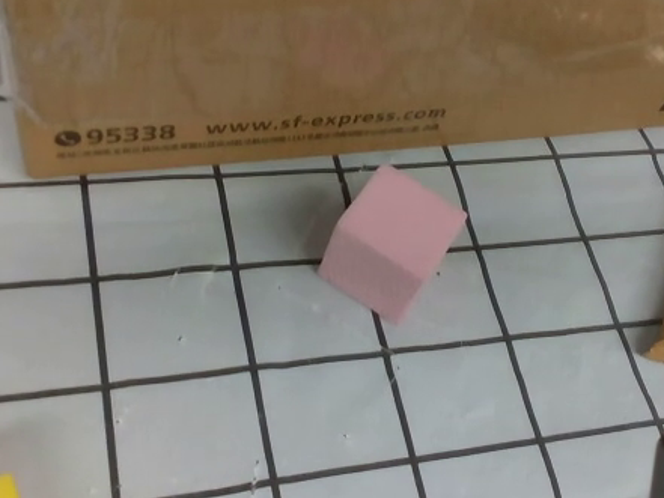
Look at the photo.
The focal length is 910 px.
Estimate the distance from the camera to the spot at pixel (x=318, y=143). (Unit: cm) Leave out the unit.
35.8
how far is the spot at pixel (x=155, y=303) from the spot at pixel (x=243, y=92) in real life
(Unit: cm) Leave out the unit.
7.9
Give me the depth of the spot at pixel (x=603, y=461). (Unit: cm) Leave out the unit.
32.3
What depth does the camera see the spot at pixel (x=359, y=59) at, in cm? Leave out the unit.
31.2
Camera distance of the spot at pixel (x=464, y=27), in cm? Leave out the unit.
31.0
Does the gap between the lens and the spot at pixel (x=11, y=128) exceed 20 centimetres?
yes
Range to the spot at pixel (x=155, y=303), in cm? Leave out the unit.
32.1
